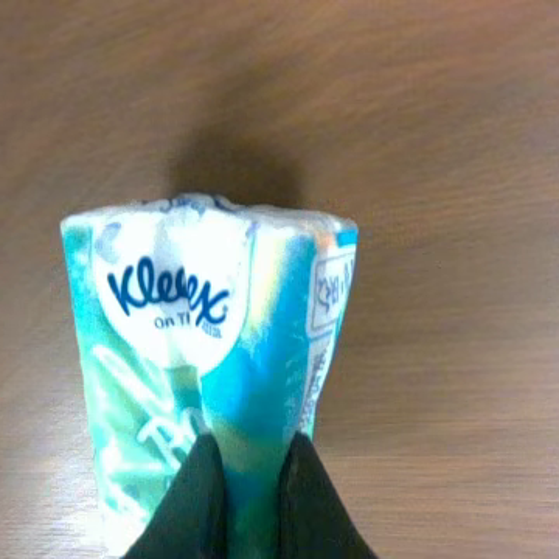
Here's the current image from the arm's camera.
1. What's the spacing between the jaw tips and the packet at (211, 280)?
The fingertips are 3.8 cm from the packet at (211, 280).
